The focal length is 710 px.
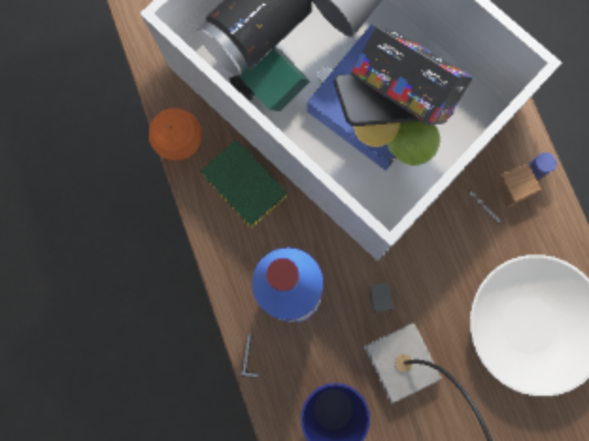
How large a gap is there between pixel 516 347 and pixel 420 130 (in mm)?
318

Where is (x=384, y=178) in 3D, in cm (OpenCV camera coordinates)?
(12.5, -5.9, 96.7)

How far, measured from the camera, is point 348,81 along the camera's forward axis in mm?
830

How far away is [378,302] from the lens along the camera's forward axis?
0.912m

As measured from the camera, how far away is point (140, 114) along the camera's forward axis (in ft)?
5.365

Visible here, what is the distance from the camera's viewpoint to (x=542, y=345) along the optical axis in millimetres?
923

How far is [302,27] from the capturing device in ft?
3.301

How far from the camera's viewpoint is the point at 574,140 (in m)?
1.594

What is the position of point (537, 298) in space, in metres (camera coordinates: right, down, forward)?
(0.326, 0.105, 0.933)

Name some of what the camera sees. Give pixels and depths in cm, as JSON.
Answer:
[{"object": "cup", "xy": [335, 419], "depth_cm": 91.7}, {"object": "bowl", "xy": [538, 325], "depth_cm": 92.7}]

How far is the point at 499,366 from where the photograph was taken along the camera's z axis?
2.951ft

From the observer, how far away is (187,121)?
0.932 meters
